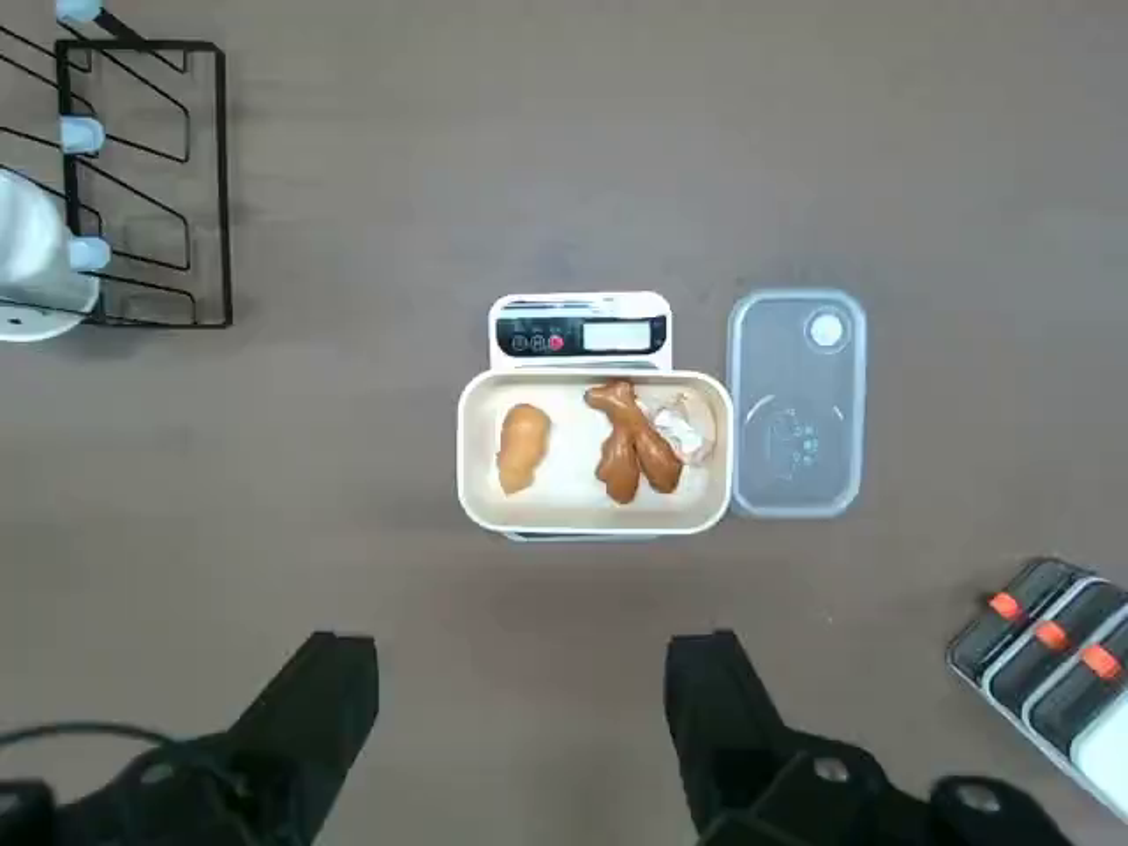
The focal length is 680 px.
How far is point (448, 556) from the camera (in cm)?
59.5
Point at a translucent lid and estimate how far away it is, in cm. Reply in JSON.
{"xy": [797, 342], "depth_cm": 57.4}
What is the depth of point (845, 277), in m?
0.570
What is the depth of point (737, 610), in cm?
60.0
